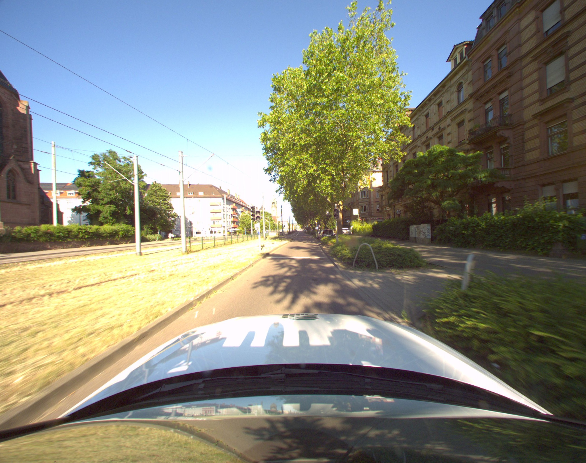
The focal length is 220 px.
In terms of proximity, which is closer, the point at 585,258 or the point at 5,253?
the point at 585,258

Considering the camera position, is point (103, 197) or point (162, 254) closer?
point (162, 254)

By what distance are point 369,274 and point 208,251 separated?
39.2ft

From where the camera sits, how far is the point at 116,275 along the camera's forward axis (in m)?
7.96

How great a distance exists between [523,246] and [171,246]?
27.1 metres

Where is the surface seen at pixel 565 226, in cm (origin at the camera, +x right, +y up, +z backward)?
(995, 14, -813)

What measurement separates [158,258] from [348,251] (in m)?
10.8

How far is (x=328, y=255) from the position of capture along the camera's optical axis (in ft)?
40.7

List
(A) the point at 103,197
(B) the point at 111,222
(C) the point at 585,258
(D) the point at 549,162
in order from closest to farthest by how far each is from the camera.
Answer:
1. (C) the point at 585,258
2. (D) the point at 549,162
3. (A) the point at 103,197
4. (B) the point at 111,222

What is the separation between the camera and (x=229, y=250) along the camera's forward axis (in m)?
16.7

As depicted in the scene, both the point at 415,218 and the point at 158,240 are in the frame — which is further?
the point at 158,240

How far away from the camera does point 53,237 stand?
26.4m

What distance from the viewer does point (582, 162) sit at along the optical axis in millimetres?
12010

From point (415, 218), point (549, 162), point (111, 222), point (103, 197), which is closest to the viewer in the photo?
point (549, 162)

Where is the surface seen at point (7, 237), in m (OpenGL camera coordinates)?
(-29.53, -0.77, -22.33)

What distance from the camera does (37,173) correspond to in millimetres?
30411

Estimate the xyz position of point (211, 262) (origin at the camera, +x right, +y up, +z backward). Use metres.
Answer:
(-4.07, -1.50, -10.37)

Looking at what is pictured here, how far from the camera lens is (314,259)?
1117cm

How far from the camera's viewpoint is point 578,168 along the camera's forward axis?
40.4ft

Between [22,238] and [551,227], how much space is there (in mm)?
41966

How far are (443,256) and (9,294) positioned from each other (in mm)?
14841

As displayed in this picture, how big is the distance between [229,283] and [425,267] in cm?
693

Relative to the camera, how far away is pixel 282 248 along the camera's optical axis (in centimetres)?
1711
